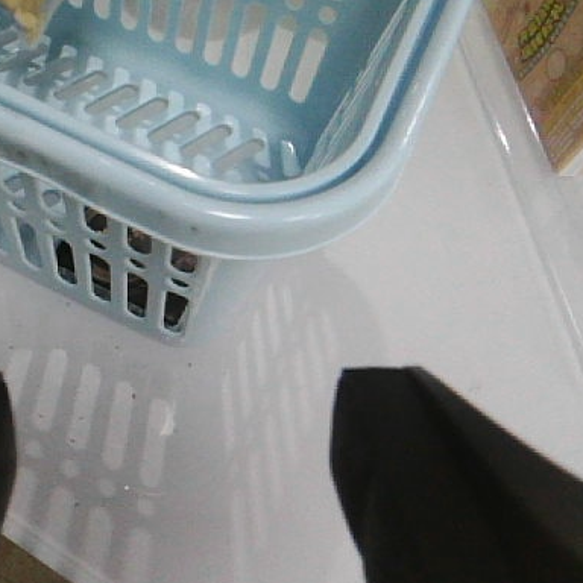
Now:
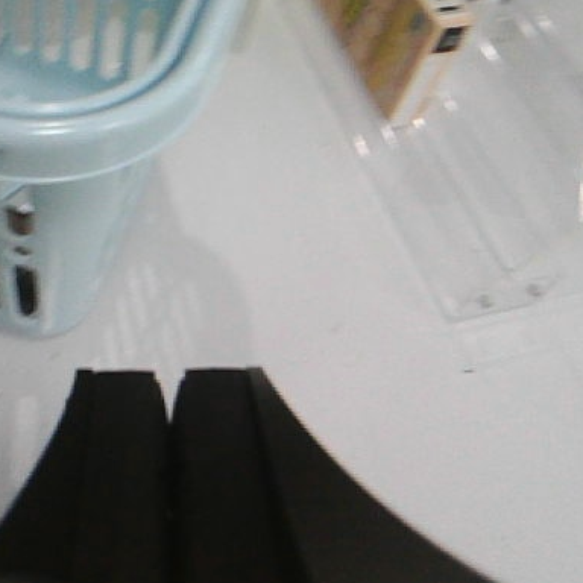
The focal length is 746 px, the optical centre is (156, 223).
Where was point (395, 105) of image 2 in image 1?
[569, 156]
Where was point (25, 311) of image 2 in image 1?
[168, 324]
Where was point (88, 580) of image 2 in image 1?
on the gripper
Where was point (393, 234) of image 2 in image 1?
[548, 296]
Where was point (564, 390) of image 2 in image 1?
out of view
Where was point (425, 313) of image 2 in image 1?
[569, 388]
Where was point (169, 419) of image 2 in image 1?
on the gripper
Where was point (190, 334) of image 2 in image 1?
[319, 368]
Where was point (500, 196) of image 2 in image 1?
out of view
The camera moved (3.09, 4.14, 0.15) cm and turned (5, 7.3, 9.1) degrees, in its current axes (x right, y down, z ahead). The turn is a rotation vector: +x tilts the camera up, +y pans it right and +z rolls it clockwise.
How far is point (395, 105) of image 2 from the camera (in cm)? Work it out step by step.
In image 1: (569, 156)
Lens distortion: small
Corrected for the turn = (569, 156) rotated by (-5, -7.3, -9.1) degrees = (441, 170)
Disparity in y = 170 − 105 = 65 px
Pixels from centre = 170 − 223 = -53 px
Depth = (focal length × move down − pixels from centre × move ahead) / disparity = (746 × 4.14 − (-53) × 0.15) / 65 = (3088.44 − (-7.95)) / 65 = 3096.39 / 65 = 47.6 cm
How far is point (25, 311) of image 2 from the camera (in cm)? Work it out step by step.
In image 1: (168, 324)
Lens distortion: small
Corrected for the turn = (168, 324) rotated by (-5, -7.3, -9.1) degrees = (94, 396)
Disparity in y = 396 − 311 = 85 px
Pixels from centre = 396 − 223 = 173 px
Depth = (focal length × move down − pixels from centre × move ahead) / disparity = (746 × 4.14 − 173 × 0.15) / 85 = (3088.44 − 25.95) / 85 = 3062.49 / 85 = 36.0 cm
